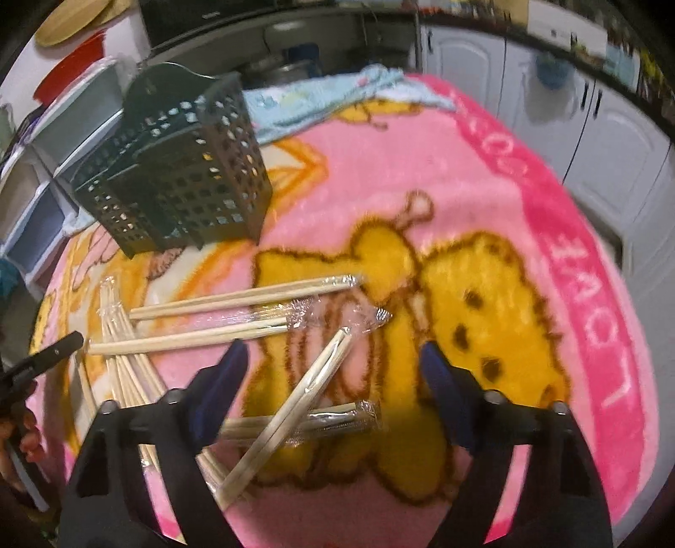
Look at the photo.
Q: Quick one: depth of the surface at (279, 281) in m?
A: 0.176
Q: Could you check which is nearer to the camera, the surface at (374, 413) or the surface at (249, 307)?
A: surface at (374, 413)
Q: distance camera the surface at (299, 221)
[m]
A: 0.203
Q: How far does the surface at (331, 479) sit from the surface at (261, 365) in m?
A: 0.079
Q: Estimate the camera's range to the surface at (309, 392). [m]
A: 0.123
